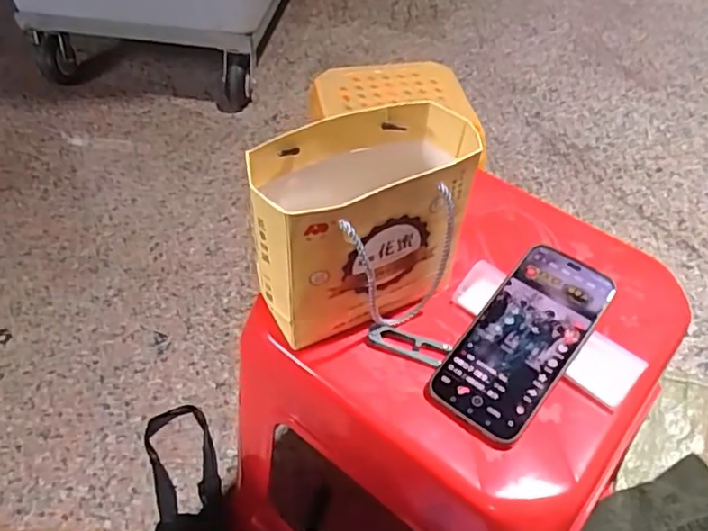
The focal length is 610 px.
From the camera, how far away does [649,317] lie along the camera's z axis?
0.51 meters

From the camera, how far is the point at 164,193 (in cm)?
125.4

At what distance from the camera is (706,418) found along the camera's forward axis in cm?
96.7

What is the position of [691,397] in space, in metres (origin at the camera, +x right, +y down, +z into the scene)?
(0.548, 0.215, 0.994)

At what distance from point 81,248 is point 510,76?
110.3 centimetres

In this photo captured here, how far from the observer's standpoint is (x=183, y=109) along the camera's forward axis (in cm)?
145.2

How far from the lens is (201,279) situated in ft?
3.73

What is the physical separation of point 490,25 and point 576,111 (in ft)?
1.32

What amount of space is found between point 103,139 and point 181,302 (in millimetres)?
544

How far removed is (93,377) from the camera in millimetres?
994

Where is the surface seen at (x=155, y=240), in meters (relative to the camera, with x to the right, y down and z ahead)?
(-0.386, -0.048, 1.188)

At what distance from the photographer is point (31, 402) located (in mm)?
962

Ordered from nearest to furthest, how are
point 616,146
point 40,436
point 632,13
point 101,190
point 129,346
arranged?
1. point 40,436
2. point 129,346
3. point 101,190
4. point 616,146
5. point 632,13

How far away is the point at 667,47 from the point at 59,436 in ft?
5.55

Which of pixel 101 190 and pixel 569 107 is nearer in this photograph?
pixel 101 190

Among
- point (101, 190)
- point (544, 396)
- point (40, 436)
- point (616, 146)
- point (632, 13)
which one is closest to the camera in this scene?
point (544, 396)

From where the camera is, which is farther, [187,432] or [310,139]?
[187,432]

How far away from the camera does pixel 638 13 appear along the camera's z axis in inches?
68.07

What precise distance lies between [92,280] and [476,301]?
830 millimetres

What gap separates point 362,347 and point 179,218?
83.8 centimetres

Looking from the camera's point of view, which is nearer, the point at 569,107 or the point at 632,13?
the point at 569,107

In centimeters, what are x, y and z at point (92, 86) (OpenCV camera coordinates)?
(-62.1, -42.5, 145.2)

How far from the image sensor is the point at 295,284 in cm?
42.4
